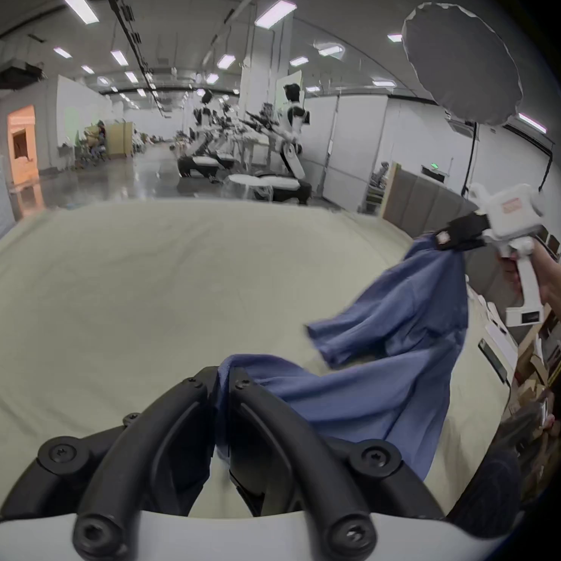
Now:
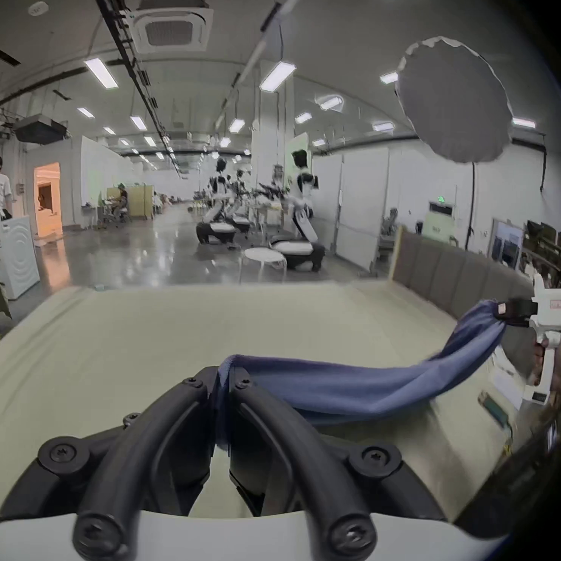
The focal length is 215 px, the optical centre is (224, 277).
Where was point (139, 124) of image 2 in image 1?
[120, 59]
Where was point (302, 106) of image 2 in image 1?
[299, 49]
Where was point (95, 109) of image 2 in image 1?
[73, 48]
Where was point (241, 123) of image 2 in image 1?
[231, 59]
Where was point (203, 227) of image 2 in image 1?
[185, 160]
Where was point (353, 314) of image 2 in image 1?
[345, 235]
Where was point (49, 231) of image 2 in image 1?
[25, 178]
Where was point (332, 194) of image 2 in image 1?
[322, 140]
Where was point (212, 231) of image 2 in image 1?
[194, 164]
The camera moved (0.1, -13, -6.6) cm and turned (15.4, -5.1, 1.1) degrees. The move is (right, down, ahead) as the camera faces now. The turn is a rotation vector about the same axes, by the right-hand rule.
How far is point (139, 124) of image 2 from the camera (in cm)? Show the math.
Match in image 1: (120, 59)
Lens distortion: too large to triangulate
Estimated depth ≈ 559.6 cm
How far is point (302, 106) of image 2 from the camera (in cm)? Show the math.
Match in image 1: (299, 49)
Lens distortion: too large to triangulate
Estimated depth ≈ 590.7 cm
